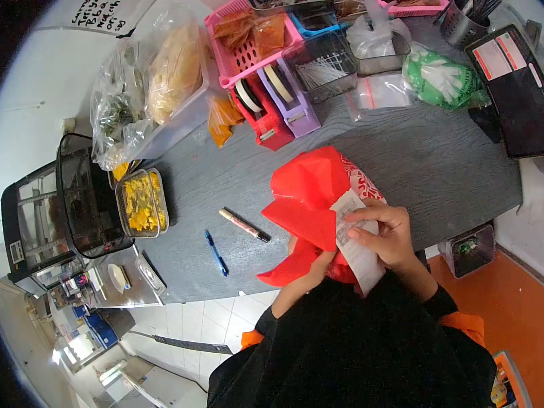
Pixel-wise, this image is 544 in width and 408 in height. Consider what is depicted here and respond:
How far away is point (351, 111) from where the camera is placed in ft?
1.191

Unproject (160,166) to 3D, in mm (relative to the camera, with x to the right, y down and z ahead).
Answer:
(-367, -124, 605)

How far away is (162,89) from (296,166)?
11.91 inches

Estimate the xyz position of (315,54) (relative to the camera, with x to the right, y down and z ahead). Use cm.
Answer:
(8.3, -32.9, 36.3)

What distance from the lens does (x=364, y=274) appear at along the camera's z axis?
22.1 centimetres

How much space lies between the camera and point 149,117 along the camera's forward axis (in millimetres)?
355

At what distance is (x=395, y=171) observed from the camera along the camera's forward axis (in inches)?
13.78

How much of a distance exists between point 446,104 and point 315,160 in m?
0.327

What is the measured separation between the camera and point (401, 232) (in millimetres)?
199

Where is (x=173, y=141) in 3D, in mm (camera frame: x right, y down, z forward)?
(-290, -182, 540)

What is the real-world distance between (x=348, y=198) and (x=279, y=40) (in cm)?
38.5

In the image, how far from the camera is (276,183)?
32.9cm

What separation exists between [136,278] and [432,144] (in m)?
1.189

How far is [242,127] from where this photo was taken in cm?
46.9

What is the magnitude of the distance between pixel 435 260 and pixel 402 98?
1.071m

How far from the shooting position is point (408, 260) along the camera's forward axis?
7.84 inches

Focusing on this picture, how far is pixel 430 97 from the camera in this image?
0.942 feet
